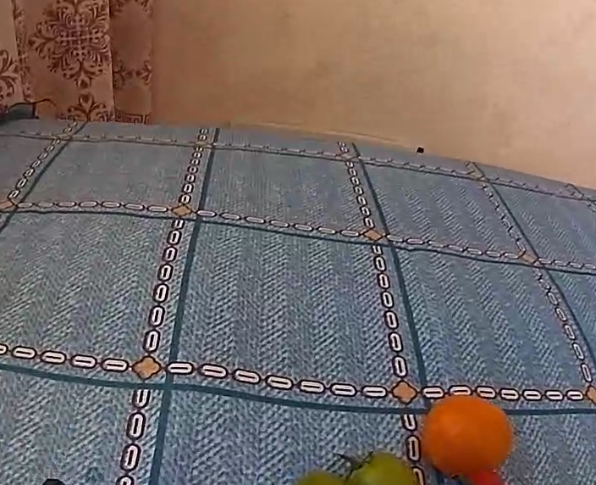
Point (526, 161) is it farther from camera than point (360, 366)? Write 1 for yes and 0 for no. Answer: 1
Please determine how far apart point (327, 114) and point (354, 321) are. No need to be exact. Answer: ~871 mm
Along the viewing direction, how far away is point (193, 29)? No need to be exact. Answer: ~993 mm
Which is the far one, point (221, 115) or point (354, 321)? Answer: point (221, 115)
